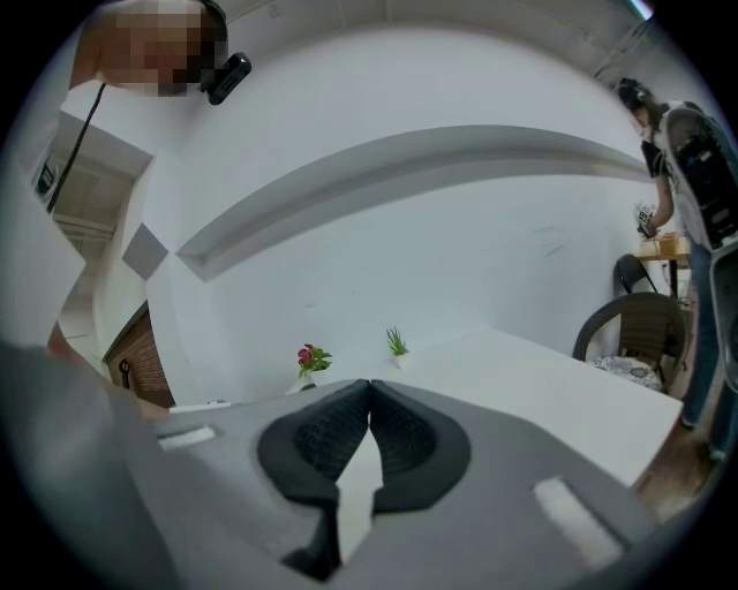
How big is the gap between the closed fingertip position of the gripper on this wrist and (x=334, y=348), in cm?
58.2

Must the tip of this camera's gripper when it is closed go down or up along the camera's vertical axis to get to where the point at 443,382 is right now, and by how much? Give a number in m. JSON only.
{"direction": "down", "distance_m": 0.168}

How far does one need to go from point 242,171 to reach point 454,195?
0.841 meters

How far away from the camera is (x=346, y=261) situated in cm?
63.7

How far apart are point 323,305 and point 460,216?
631 millimetres

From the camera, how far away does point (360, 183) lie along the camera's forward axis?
2.053 ft

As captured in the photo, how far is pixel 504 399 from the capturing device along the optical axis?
0.247 meters

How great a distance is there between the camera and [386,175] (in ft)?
2.021

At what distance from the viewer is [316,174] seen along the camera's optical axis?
54.5 cm

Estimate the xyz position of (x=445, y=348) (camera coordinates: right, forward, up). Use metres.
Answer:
(0.260, 0.560, -0.191)

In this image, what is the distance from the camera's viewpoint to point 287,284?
0.661 meters

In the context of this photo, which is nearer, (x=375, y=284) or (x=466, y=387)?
(x=466, y=387)

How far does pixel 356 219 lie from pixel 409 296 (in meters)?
0.352

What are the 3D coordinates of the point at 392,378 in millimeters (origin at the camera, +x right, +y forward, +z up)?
(67, 491, -257)

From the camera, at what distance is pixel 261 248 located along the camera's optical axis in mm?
670

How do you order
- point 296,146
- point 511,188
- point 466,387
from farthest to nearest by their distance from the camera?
point 511,188, point 296,146, point 466,387

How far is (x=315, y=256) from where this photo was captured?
0.648 meters

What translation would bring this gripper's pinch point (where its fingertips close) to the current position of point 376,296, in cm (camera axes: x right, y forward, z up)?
(2.9, 52.3, 4.1)

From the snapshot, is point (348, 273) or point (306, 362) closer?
point (306, 362)

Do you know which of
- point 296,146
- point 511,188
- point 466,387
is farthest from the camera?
point 511,188

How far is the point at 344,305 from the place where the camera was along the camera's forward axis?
641 mm

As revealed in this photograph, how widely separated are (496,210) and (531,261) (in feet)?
0.842

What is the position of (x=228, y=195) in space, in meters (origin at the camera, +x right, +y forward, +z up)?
(-0.549, 0.512, 0.382)

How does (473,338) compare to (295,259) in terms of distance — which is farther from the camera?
(295,259)

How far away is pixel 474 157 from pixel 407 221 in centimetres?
45.9

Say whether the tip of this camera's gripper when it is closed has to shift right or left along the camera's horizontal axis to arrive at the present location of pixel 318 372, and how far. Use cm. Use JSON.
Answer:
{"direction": "left", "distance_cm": 16.4}

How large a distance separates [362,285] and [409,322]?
0.719 feet
